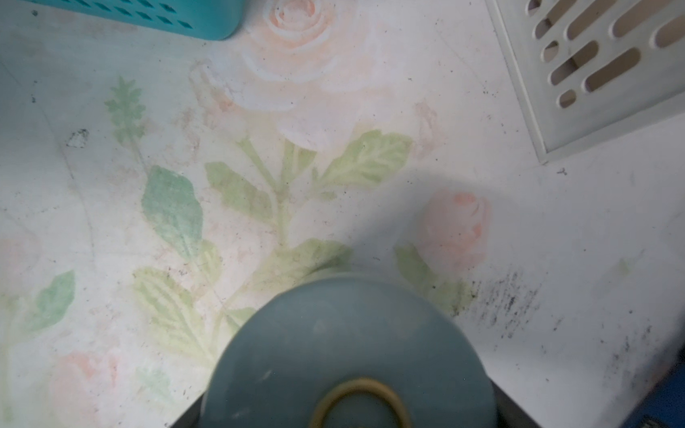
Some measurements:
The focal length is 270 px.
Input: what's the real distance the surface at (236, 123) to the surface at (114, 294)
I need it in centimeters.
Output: That's roughly 11.5 cm.
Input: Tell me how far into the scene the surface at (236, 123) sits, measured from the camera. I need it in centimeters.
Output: The surface at (236, 123) sits about 16.4 cm away.
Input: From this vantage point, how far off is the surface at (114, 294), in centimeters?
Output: Roughly 15.2 cm from the viewpoint.
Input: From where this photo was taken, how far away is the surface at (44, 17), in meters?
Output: 0.166 m.
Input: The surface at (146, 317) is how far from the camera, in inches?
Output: Approximately 6.0 in.
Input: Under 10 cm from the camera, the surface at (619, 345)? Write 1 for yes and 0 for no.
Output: 0
